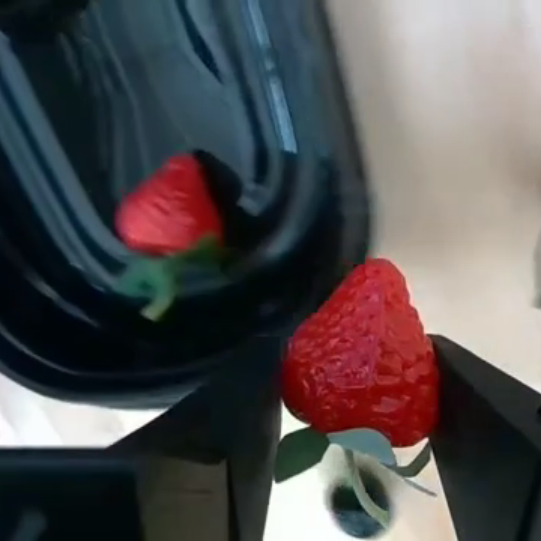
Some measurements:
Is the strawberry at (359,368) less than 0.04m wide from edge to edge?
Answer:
yes
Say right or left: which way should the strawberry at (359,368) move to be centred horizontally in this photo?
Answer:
left
